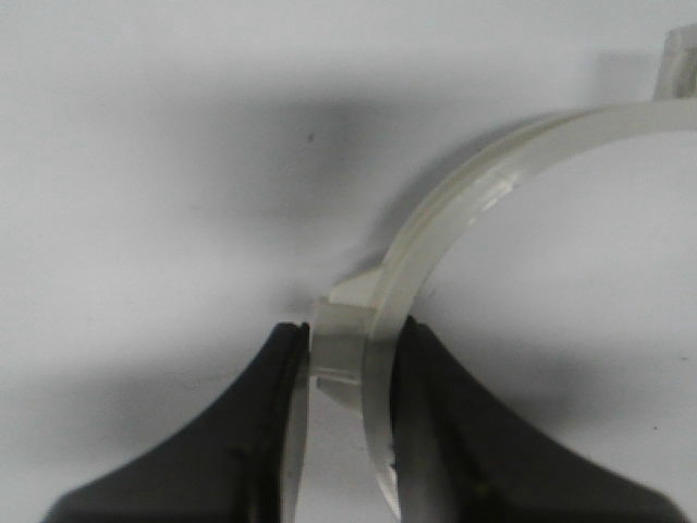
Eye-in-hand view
the depth at the point at (269, 60)?
0.135 m
Between the point at (293, 470) and the point at (374, 231), what's closest to the camera?
the point at (293, 470)
Distance of the point at (529, 378) from camera < 0.2 m? (yes/no)
yes
Let me check the distance from the point at (281, 397) to the point at (163, 324).
0.062 m
